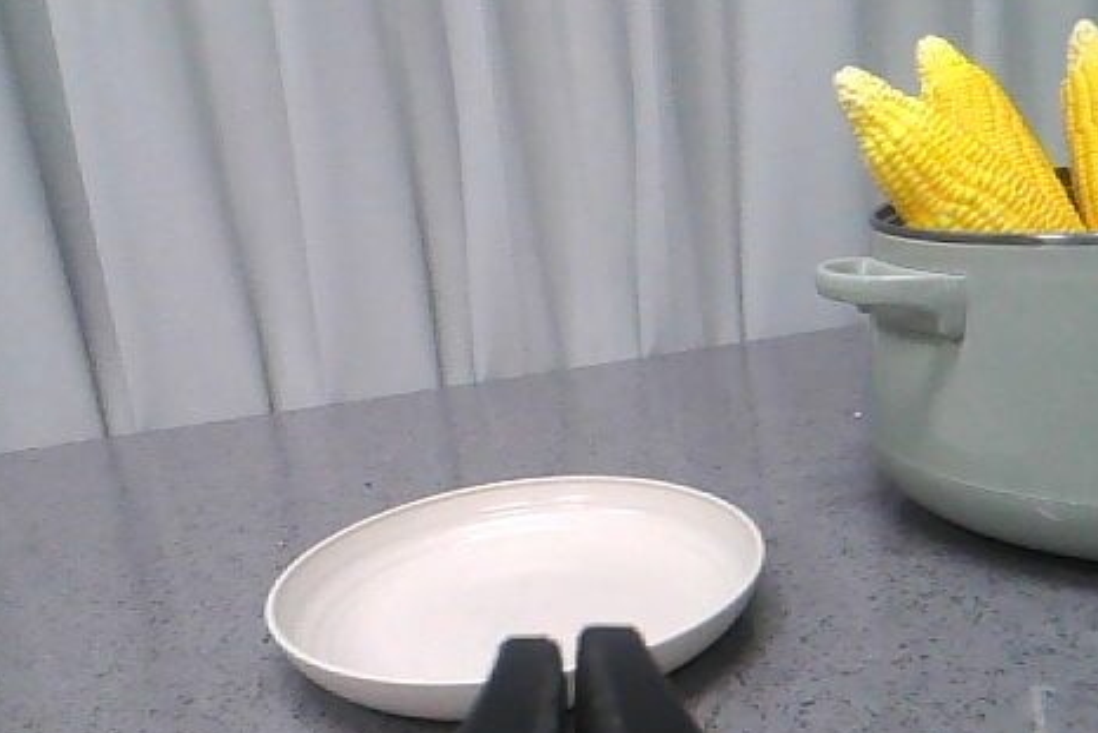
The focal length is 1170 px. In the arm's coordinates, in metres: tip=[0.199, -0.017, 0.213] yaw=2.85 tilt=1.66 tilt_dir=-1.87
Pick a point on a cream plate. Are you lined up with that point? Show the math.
Cream plate: pixel (514, 588)
Where the gripper would land, going straight down: below the image
Gap right in the image ≈ -0.029 m
Gap up in the image ≈ 0.348 m
Image right, in the arm's axes = (cos(yaw), sin(yaw)) = (cos(2.85), sin(2.85)) = (-0.958, 0.287)
Image up, in the arm's axes = (-sin(yaw), cos(yaw)) = (-0.287, -0.958)
Move = gap right × image right + gap up × image up = -0.029 × (-0.958, 0.287) + 0.348 × (-0.287, -0.958) = (-0.072, -0.342) m
New position = tip + move = (0.199, -0.017) + (-0.072, -0.342) = (0.127, -0.359) m
Length of the move = √((-0.072)² + (-0.342)²) = 0.349 m
Lined up (within 0.02 m)? 0.349 ≥ 0.02, so no
